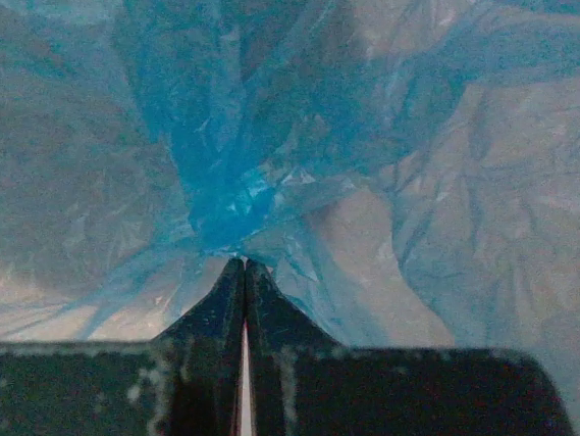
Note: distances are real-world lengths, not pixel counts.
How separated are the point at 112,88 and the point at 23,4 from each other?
4.1cm

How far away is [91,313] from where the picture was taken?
211mm

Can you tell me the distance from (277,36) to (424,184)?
0.293 ft

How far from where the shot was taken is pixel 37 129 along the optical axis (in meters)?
0.167

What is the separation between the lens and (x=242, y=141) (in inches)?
7.11

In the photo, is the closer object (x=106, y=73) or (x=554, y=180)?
(x=106, y=73)

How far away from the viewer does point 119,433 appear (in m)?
0.030

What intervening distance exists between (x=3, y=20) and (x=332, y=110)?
128mm

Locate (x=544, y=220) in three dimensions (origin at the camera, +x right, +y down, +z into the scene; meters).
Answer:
(0.115, 0.001, 0.211)

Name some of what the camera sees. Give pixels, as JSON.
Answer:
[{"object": "blue bag", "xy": [239, 194]}]

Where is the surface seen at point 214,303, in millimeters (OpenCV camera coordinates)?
(-18, 20, 100)

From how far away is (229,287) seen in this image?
0.111 meters

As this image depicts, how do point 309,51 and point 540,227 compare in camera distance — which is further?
point 540,227

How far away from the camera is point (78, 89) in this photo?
0.164 meters

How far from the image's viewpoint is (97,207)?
0.610ft

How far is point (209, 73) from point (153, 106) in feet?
0.086

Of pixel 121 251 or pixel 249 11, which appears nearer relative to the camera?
pixel 249 11

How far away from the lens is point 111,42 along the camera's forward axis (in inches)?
6.17
